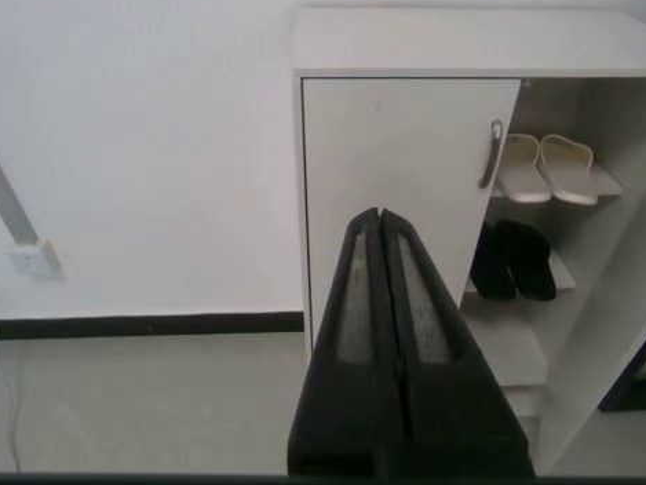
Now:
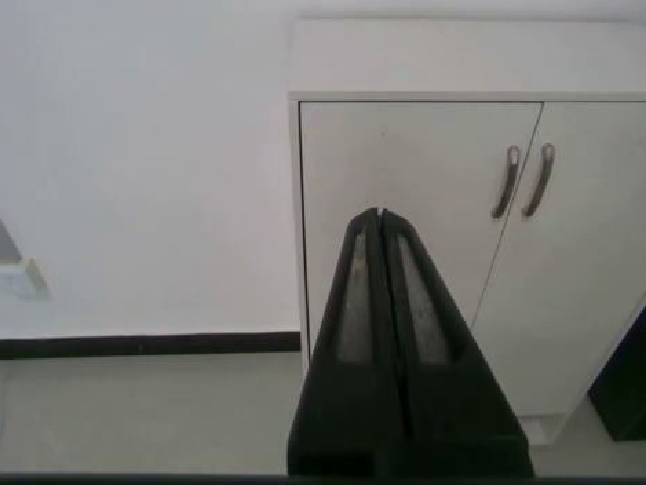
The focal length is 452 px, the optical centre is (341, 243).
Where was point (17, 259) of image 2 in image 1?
[34, 240]
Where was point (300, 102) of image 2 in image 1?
[303, 79]
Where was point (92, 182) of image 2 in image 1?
[107, 165]
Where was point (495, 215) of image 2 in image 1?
[481, 185]
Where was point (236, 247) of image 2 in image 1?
[241, 228]
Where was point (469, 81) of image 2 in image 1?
[455, 60]
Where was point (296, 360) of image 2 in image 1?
[300, 340]
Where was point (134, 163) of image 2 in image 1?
[146, 146]
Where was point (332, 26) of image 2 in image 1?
[331, 15]
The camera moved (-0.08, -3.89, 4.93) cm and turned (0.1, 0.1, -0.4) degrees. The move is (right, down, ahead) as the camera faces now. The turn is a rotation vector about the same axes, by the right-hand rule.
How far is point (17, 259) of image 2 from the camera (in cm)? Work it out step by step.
In image 1: (34, 240)
Lens distortion: small
Corrected for the turn = (34, 240) rotated by (-0.1, -0.1, 0.4) degrees = (33, 239)
Parallax in y = 239 - 259 = -20 px
Pixels from centre = 239 - 243 = -4 px
Depth = (focal length × move down - pixels from centre × move ahead) / parallax = (452 × (-3.89) - (-4) × 4.93) / (-20) = (-1758.28 - (-19.72)) / (-20) = -1738.56 / (-20) = 86.9 cm
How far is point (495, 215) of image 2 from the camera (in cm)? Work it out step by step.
In image 1: (481, 185)
Lens distortion: small
Corrected for the turn = (481, 185) rotated by (-0.1, -0.1, 0.4) degrees = (481, 187)
Parallax in y = 187 - 215 = -28 px
Pixels from centre = 187 - 243 = -56 px
Depth = (focal length × move down - pixels from centre × move ahead) / parallax = (452 × (-3.89) - (-56) × 4.93) / (-28) = (-1758.28 - (-276.08)) / (-28) = -1482.2 / (-28) = 52.9 cm
